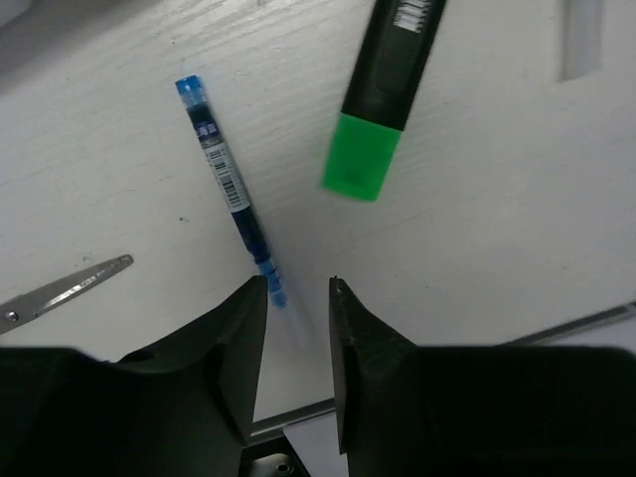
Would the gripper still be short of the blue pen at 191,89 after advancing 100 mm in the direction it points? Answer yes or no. No
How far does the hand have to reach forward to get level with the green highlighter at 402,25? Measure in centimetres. 7.0 cm
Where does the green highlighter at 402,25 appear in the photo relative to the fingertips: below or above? Above
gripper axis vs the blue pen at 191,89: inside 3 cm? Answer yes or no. No
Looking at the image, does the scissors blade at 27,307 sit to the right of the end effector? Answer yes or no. No
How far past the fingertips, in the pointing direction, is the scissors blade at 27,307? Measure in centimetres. 1.7 cm
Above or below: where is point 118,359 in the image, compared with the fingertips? Below
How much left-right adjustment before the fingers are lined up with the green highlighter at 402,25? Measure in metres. Right 0.039 m
